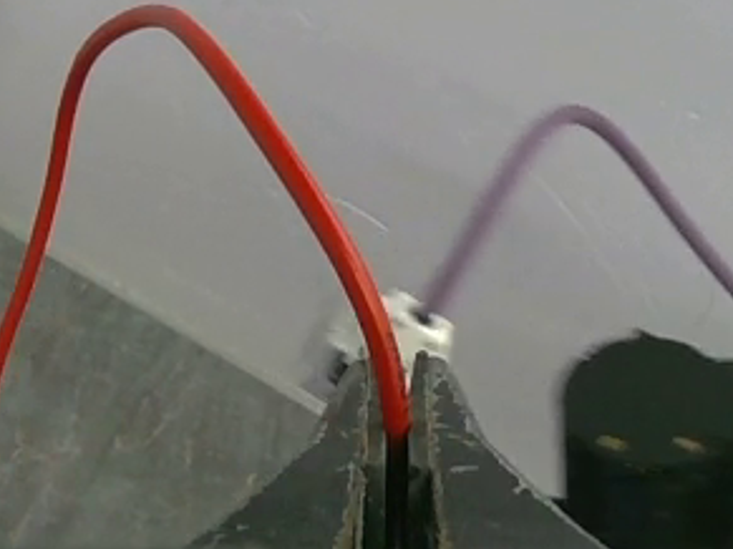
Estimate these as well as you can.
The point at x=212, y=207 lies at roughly 0.807m from the camera.
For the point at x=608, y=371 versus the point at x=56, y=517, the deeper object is the point at x=56, y=517.
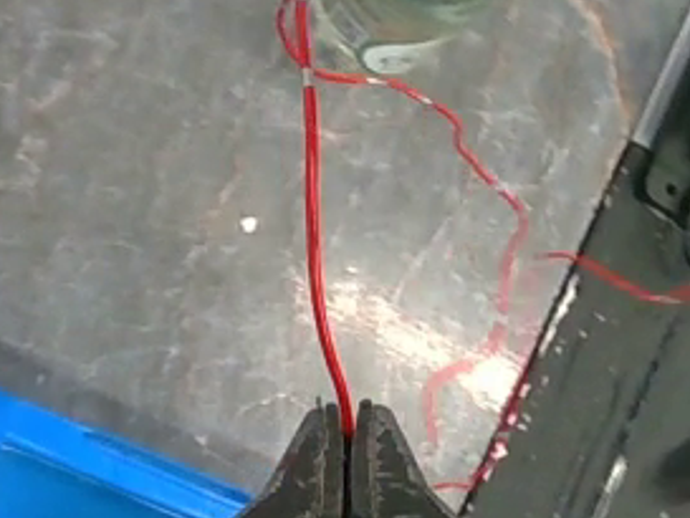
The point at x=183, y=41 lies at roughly 0.450m from the camera.
